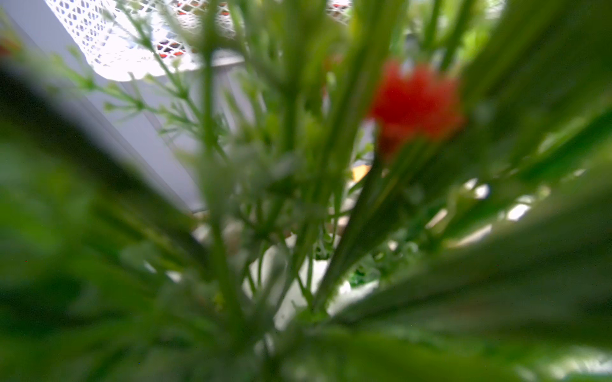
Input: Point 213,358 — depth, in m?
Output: I'd estimate 0.055m.
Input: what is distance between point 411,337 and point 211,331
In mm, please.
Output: Around 72mm, point to point.
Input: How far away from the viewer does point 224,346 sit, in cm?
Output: Roughly 5.6cm from the viewpoint.
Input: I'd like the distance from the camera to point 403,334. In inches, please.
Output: Its depth is about 2.9in.
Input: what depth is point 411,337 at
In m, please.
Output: Close to 0.072m.
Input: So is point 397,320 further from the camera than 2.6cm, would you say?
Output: Yes
